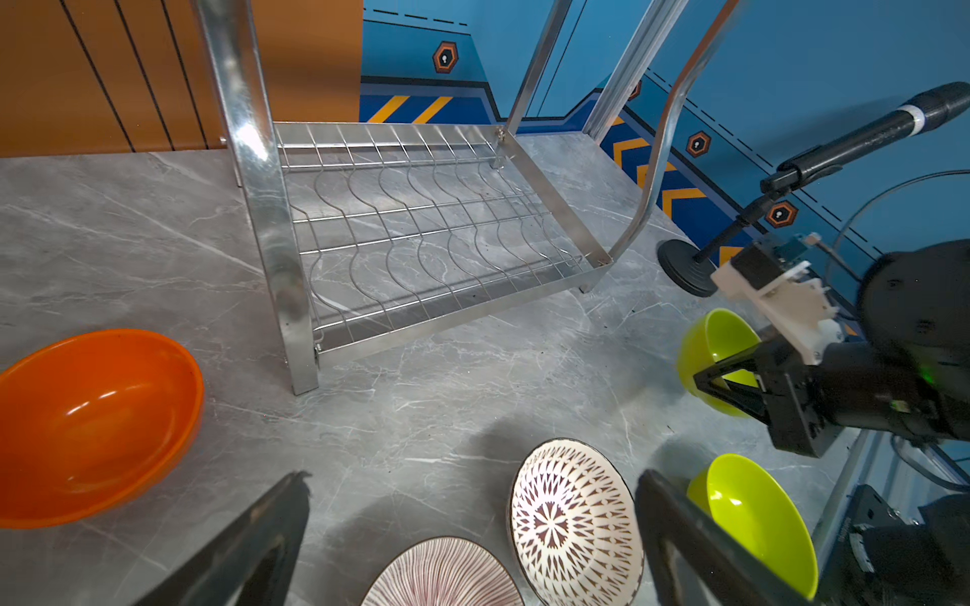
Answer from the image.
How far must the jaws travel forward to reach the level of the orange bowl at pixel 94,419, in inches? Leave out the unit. 4.2
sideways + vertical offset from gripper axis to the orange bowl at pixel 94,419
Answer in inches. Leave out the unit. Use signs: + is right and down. -10.1, 3.3
